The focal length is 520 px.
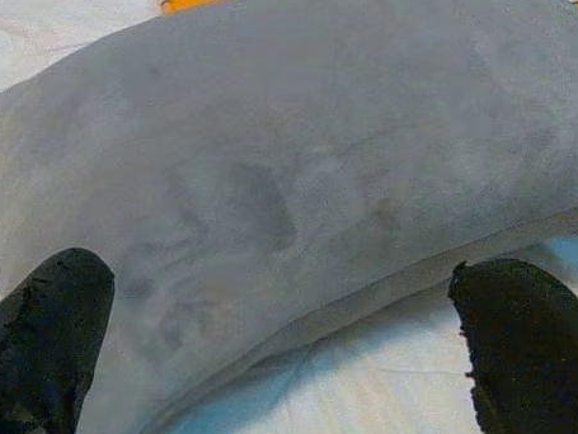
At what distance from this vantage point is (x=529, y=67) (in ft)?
0.877

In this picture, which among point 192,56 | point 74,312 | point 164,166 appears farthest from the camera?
point 192,56

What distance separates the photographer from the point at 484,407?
9.2 cm

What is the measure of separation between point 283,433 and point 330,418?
0.026 meters

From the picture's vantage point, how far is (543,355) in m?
0.078

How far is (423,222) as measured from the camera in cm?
22.8

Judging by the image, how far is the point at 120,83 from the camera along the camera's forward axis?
24.2cm

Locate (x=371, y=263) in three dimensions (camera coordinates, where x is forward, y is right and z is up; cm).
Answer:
(22.8, 3.5, -2.1)

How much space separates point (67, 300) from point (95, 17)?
2.244 ft

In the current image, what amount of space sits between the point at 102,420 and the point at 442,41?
0.769 feet

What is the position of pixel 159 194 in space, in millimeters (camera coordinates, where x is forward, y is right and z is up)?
(203, -52, 9)

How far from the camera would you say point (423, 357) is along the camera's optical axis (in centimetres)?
29.1

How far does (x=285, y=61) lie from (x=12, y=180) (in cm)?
14.0

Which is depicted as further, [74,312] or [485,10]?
[485,10]

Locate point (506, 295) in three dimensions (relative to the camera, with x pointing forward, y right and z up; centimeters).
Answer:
(8.9, 3.6, -1.3)

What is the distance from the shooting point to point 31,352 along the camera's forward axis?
6.4 centimetres

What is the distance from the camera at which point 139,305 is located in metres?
0.192

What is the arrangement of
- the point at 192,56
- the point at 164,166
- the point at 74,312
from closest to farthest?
1. the point at 74,312
2. the point at 164,166
3. the point at 192,56

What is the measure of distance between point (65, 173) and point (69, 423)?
0.165 m

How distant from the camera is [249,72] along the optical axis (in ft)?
0.786

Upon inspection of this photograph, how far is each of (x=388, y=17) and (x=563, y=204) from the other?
0.418 ft

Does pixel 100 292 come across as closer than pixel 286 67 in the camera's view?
Yes

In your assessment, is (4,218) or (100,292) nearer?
(100,292)
